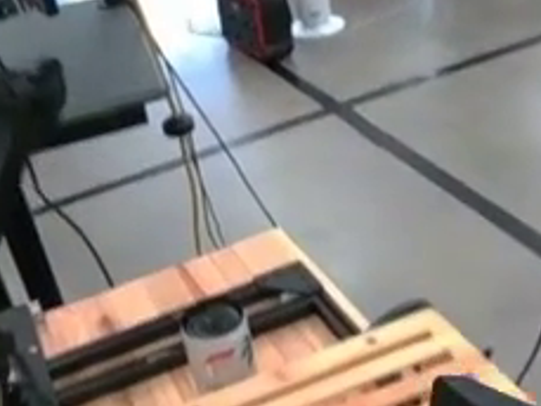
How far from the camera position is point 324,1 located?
4024mm

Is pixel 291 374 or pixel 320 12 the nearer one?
pixel 291 374

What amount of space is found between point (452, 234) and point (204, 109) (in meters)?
1.449

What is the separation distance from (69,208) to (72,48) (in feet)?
5.303

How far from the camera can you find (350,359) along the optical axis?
1.825 feet

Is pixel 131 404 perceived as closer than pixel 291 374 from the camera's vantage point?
No

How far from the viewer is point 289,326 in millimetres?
841

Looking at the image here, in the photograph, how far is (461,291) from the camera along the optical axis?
2177 millimetres

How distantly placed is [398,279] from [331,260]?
216 mm

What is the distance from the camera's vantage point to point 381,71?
3517 mm

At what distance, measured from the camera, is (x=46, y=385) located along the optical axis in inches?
30.25

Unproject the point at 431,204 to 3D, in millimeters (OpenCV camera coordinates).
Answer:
(504, 11, 2568)

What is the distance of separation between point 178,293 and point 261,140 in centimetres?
223.1

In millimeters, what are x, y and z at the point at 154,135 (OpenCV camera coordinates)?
(-508, -287, 3294)

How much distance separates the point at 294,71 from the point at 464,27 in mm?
820

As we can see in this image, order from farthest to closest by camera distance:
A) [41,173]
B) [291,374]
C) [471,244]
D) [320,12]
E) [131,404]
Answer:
[320,12], [41,173], [471,244], [131,404], [291,374]

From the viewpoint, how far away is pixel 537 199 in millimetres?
2519

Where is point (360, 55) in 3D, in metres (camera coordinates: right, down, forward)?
(0.395, -0.672, 3.704)

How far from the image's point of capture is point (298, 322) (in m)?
0.844

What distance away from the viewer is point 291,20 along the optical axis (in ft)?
13.149

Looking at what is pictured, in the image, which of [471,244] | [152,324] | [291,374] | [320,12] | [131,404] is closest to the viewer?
[291,374]

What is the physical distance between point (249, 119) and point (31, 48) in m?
1.964

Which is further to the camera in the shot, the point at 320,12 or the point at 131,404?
the point at 320,12
